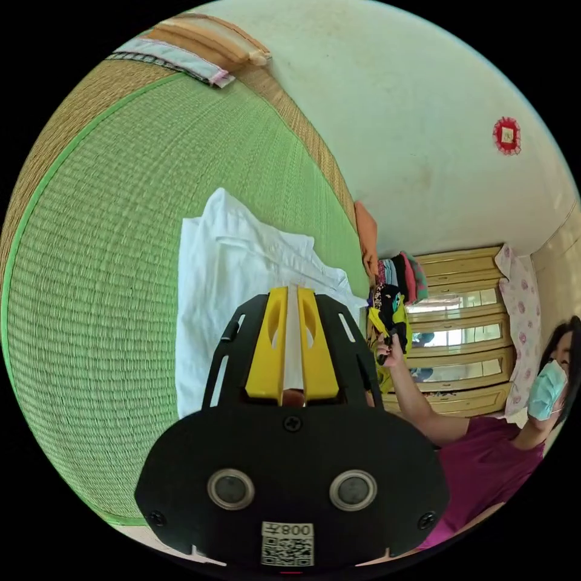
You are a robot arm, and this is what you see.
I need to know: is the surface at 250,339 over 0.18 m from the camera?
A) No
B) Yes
A)
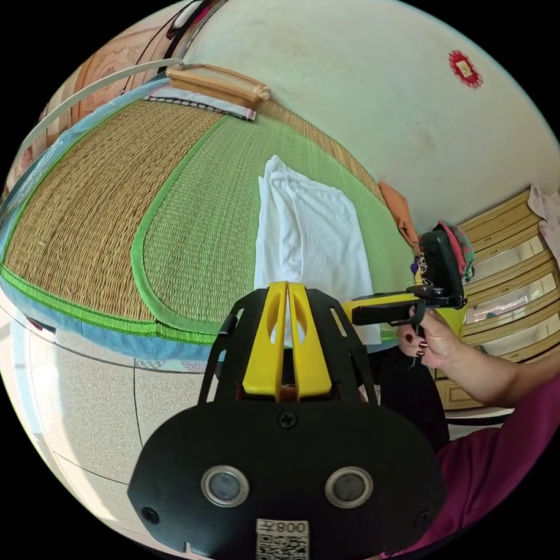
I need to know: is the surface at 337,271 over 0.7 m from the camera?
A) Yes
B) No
B)
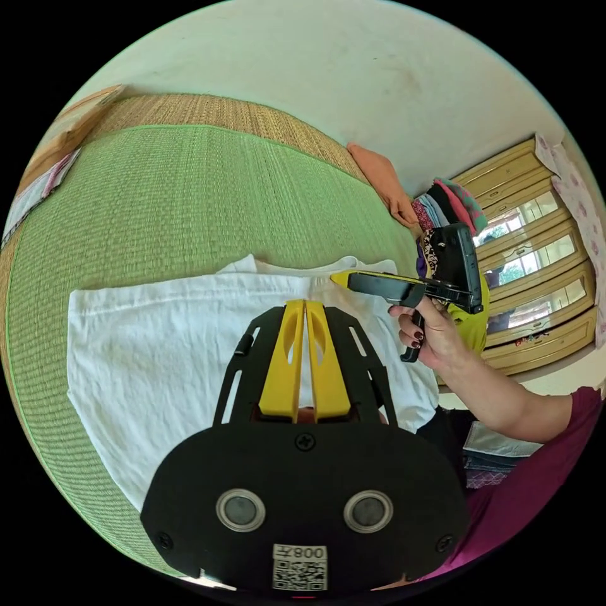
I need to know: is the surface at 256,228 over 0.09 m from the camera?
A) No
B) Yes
B)
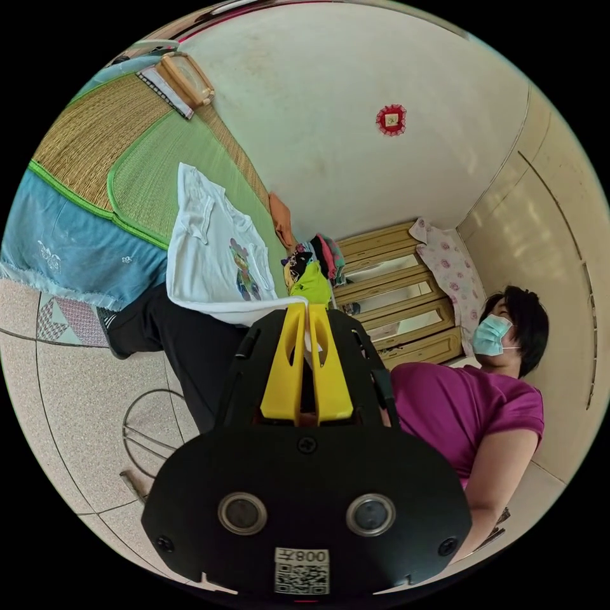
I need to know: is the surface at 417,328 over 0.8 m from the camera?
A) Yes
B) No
A)
